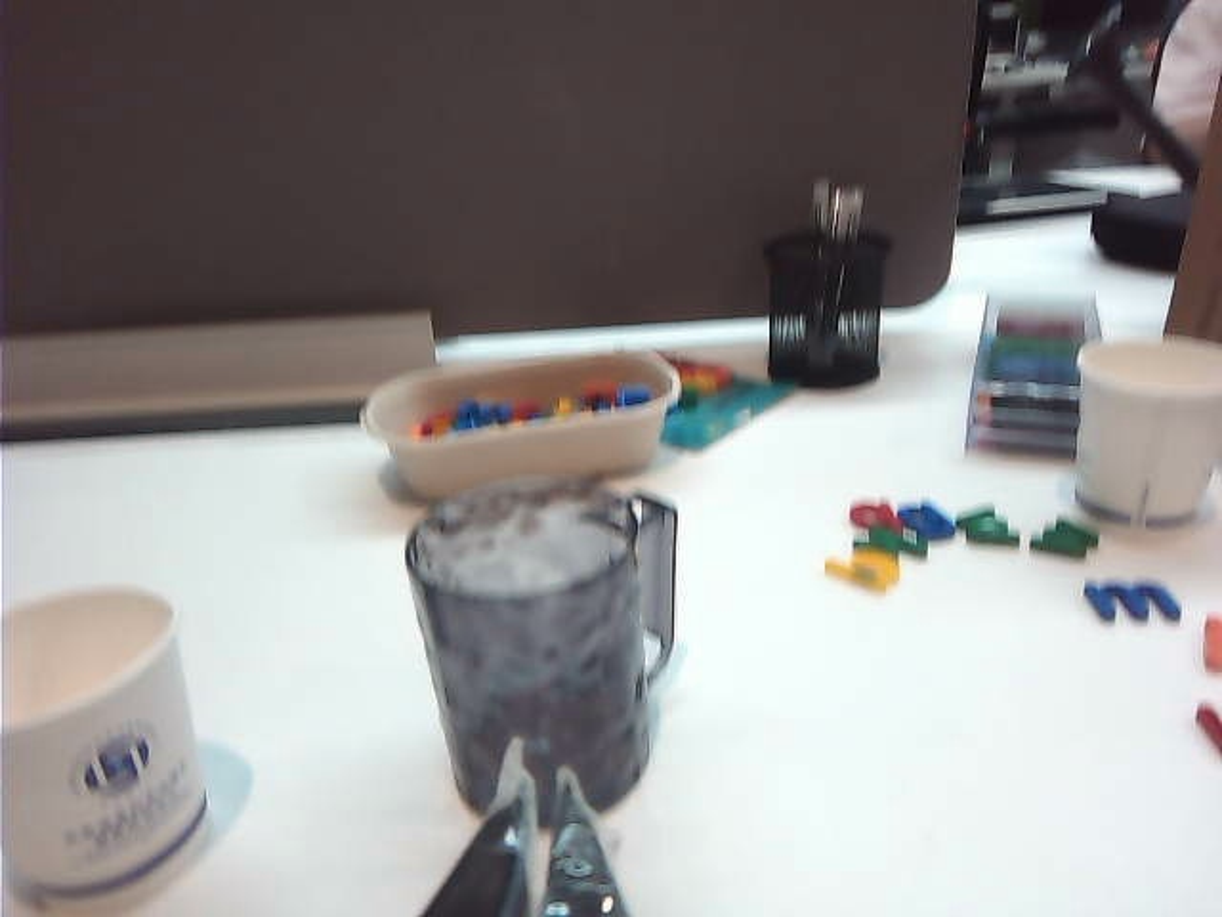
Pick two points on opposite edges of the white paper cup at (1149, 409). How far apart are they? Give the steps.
True span ≈ 9.1 cm
Edge pixels: (1149, 341), (1149, 524)
Span in the image = 524 − 341 = 183 px
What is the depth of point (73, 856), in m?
0.256
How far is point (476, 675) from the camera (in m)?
0.264
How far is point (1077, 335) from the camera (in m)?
0.576
